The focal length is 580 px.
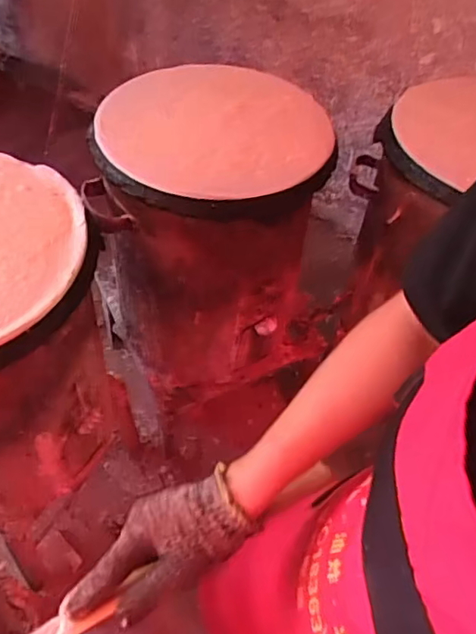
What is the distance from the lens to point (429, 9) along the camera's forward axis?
1.485m

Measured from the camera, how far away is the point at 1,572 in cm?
124.0

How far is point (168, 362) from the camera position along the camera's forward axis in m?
1.181

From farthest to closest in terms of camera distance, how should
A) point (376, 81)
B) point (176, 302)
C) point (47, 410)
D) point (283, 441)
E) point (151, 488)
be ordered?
point (376, 81), point (151, 488), point (176, 302), point (47, 410), point (283, 441)

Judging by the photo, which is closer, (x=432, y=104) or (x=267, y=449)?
(x=267, y=449)

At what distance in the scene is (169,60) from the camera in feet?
6.379

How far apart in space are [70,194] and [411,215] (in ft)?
1.816

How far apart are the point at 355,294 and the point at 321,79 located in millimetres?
836

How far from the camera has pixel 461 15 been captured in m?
1.402

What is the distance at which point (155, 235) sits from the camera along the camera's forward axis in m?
0.891

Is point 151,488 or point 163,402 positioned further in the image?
point 151,488

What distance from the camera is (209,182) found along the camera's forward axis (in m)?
0.813

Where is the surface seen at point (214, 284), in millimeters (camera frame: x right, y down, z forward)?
(-40, -55, 951)

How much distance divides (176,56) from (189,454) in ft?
4.227

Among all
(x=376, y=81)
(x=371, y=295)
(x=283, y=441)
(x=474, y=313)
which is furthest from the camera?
(x=376, y=81)

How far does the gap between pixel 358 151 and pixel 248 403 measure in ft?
2.865

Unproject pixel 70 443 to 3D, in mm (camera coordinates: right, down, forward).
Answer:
(-276, 207, 946)

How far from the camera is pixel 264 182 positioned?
0.833 m

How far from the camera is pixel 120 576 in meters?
0.461

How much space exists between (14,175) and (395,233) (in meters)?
0.623

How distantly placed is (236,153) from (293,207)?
0.119 m

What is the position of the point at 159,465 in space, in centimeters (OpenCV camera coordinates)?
(-19.1, 35.6, 140.6)

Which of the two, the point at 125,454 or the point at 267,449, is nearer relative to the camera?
the point at 267,449
